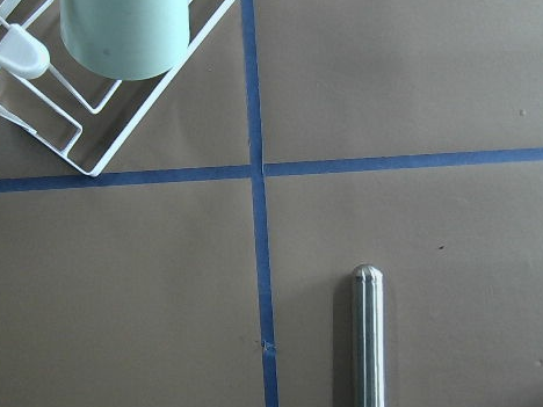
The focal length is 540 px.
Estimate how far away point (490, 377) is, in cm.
40.8
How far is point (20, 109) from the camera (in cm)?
40.2
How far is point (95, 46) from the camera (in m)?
0.29
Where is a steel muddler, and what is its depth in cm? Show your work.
Position in the image: (368, 393)
Edge pixels: (356, 386), (385, 386)
Size in the image = 385 - 356 = 29 px
Real size ≈ 2.1 cm
Depth = focal length × real size / size in the image = 540 × 2.1 / 29 = 39.1 cm
